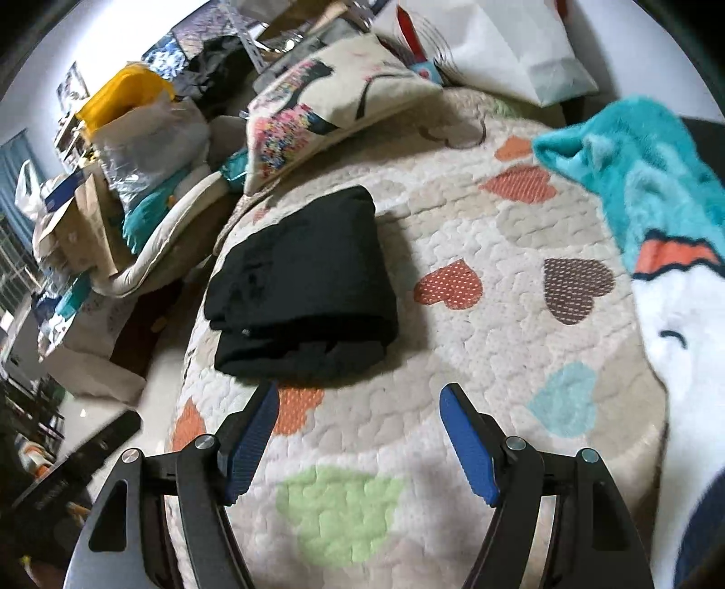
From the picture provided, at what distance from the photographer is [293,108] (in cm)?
37.2

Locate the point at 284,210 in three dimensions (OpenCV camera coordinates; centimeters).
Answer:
(-12.5, -17.2, 44.0)

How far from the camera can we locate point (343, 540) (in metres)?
0.138

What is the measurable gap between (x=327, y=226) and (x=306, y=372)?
0.450ft

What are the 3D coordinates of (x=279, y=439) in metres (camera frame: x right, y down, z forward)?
(-0.065, 0.105, 0.206)

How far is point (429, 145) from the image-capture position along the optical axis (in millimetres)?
393

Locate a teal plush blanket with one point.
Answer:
(634, 167)

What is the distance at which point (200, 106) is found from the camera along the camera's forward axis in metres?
0.682

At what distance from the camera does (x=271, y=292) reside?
0.239m

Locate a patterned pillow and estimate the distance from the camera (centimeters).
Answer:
(335, 94), 34.4 centimeters

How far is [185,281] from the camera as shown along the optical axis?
1.322m

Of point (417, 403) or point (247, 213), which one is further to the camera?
point (247, 213)

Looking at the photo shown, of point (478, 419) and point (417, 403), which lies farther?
point (417, 403)

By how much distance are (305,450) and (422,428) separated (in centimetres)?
9.0

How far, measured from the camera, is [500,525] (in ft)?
0.143

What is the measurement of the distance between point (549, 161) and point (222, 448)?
1.360 ft

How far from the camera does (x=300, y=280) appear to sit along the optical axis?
0.231 metres

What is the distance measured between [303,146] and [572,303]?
43.5cm

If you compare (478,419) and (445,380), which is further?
(445,380)
